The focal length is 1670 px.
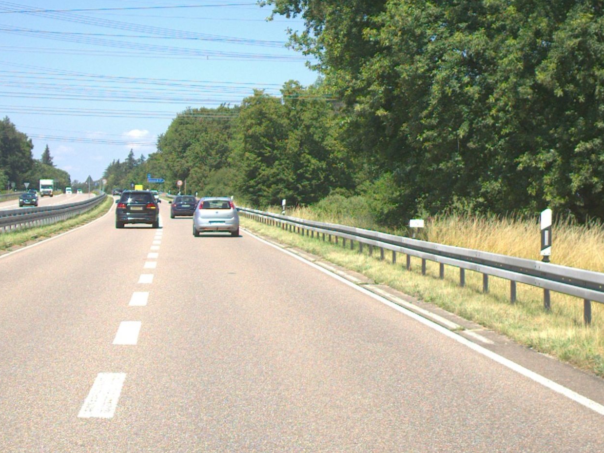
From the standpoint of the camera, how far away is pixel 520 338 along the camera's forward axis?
18113 millimetres

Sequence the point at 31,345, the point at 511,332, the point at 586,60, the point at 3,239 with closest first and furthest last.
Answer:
the point at 31,345
the point at 511,332
the point at 586,60
the point at 3,239

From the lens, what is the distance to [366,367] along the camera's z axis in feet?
49.3

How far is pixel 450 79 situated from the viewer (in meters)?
40.2

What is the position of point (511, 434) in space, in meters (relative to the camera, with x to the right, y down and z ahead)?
(1.36, 1.34, 10.94)

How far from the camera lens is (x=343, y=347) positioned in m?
17.1

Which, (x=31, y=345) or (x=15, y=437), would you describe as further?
(x=31, y=345)

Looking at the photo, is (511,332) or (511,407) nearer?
(511,407)

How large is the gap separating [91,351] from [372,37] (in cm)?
2927

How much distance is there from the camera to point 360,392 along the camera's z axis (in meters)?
13.1

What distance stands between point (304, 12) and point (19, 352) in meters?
40.3

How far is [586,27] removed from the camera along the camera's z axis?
1469 inches

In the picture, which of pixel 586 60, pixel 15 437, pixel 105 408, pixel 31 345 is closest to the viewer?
pixel 15 437

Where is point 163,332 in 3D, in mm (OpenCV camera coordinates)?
(-1560, 1183, 18695)

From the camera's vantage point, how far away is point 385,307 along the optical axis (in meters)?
23.2

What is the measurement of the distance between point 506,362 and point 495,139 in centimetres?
2521

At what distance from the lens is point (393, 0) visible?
49112 mm

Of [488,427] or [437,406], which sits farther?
[437,406]

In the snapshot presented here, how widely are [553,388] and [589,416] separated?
1792 millimetres

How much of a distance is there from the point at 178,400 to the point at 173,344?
4759 millimetres

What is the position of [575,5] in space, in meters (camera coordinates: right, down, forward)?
(6.18, -4.95, 37.85)

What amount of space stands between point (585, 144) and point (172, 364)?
81.4 ft

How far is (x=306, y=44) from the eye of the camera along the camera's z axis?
49.5m
